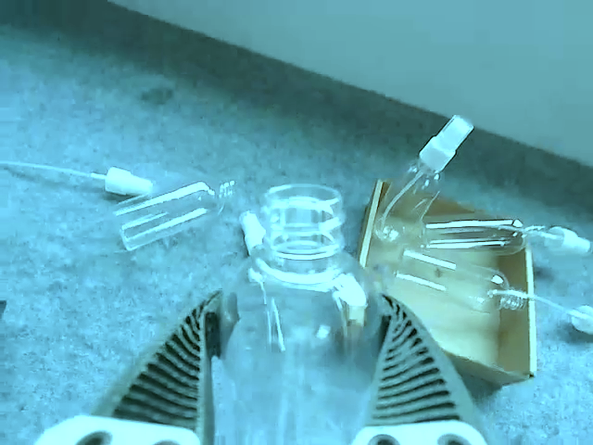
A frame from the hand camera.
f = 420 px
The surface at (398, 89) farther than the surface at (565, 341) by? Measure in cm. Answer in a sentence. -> It's 17.4 cm deeper.
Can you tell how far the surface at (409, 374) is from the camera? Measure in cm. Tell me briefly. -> 9.3 cm.
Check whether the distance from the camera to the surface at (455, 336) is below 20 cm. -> No.
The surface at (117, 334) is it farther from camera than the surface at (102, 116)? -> No.
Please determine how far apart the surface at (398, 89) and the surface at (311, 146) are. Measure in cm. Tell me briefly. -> Estimated: 18.2 cm.
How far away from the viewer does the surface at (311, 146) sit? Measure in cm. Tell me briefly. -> Roughly 44.2 cm.
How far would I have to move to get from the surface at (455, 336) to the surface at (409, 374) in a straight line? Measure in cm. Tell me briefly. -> Close to 29.1 cm.
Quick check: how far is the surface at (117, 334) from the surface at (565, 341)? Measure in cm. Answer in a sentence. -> My estimate is 37.8 cm.
